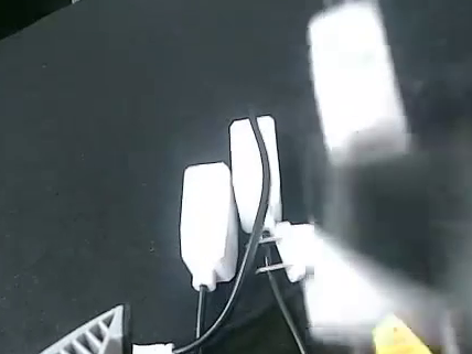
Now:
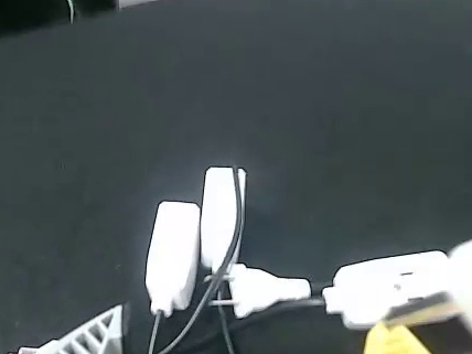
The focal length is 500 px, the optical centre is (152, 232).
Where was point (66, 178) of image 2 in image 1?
[86, 165]
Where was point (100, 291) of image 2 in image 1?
[137, 278]
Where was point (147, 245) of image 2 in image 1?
[178, 217]
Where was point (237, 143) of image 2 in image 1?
[264, 88]
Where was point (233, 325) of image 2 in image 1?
[288, 291]
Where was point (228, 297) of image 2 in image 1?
[278, 260]
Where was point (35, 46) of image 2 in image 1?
[37, 37]
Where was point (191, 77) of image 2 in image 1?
[202, 29]
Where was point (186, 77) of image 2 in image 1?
[198, 30]
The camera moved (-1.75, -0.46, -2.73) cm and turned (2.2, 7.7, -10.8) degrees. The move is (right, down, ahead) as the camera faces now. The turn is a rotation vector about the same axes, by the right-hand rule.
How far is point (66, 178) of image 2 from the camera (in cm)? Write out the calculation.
Same point in image 1: (86, 165)
Lens distortion: small
With the camera's turn undone = (86, 165) rotated by (-2.2, -7.7, 10.8) degrees = (29, 165)
Parallax in x = 29 - 66 = -37 px
Pixels from centre = 29 - 152 = -123 px
Depth = (focal length × move right - pixels from centre × move ahead) / parallax = (500 × (-1.75) - (-123) × (-2.73)) / (-37) = (-875 - 335.79) / (-37) = -1210.79 / (-37) = 32.7 cm
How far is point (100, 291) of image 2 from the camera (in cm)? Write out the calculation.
Same point in image 1: (137, 278)
Lens distortion: small
With the camera's turn undone = (137, 278) rotated by (-2.2, -7.7, 10.8) degrees = (59, 288)
Parallax in x = 59 - 100 = -41 px
Pixels from centre = 59 - 152 = -93 px
Depth = (focal length × move right - pixels from centre × move ahead) / parallax = (500 × (-1.75) - (-93) × (-2.73)) / (-41) = (-875 - 253.89) / (-41) = -1128.89 / (-41) = 27.5 cm
